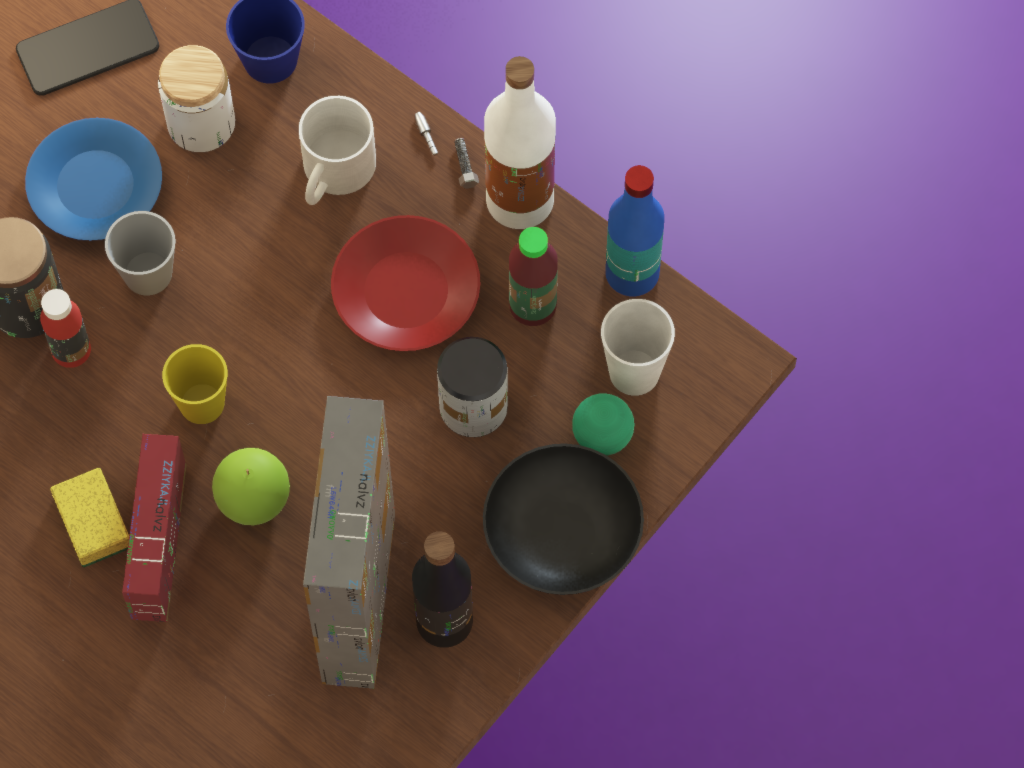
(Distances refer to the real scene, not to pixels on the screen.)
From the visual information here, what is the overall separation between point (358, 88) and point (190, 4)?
0.224 meters

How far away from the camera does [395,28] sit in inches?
179.25

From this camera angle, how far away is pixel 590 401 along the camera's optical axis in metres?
3.404

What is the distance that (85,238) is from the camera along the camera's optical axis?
3525 millimetres

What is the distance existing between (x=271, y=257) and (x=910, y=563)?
1124 mm

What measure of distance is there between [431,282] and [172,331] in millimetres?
290

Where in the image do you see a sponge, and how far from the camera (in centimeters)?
[91, 517], 338.3 centimeters

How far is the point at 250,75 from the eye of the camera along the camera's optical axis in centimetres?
362.1

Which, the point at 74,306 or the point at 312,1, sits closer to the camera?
the point at 74,306

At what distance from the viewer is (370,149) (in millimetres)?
3517

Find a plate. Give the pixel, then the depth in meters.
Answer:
(92, 177), 3.571 meters

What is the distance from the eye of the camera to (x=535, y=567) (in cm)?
338.5

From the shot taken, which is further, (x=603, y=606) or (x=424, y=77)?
(x=424, y=77)

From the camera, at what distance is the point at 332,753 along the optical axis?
3.314 m

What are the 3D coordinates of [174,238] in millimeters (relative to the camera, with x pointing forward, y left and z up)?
(3458, 366, 158)

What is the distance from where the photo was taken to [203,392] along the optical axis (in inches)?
136.57

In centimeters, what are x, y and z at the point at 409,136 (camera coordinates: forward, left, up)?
(359.5, 11.6, 27.9)

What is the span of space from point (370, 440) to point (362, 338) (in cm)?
37.7
